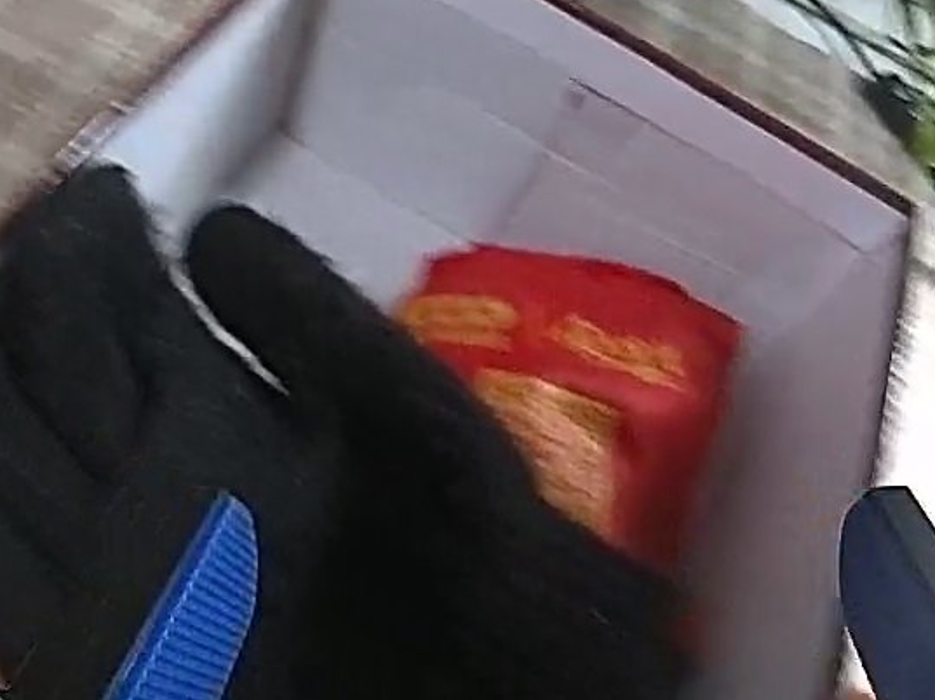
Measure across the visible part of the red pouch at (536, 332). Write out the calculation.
Physical span ≈ 9.5 cm
Edges: (436, 259), (708, 459)
Span in the image = √((708 - 436)² + (459 - 259)²) = 338 px
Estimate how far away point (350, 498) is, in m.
0.230
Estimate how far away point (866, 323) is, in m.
0.274
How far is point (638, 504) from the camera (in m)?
0.260
